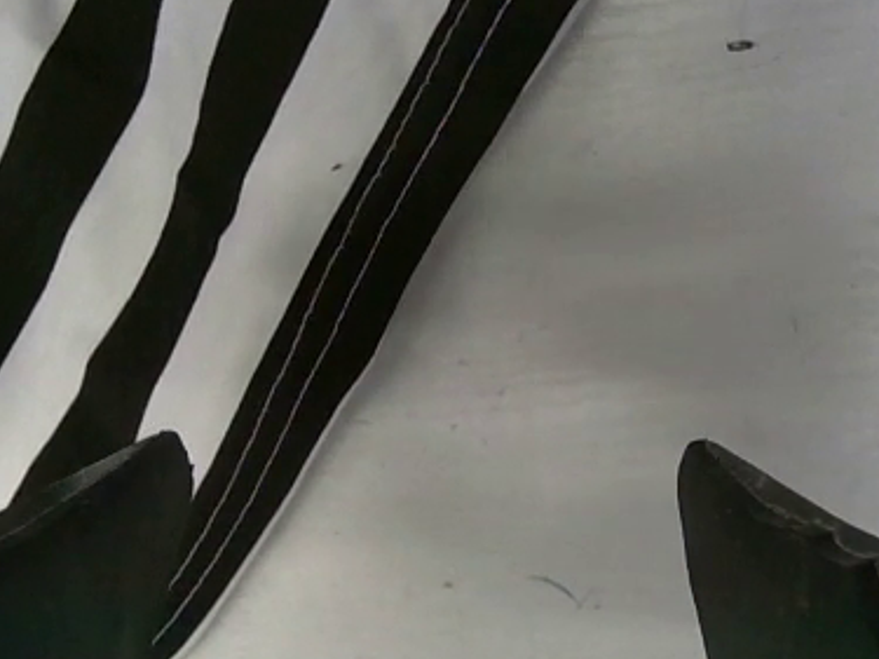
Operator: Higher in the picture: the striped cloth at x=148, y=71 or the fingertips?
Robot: the striped cloth at x=148, y=71
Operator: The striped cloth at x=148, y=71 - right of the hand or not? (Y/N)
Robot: N
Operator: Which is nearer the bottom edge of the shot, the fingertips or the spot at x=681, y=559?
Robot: the spot at x=681, y=559
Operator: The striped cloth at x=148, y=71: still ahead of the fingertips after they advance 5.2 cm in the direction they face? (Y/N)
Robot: Y
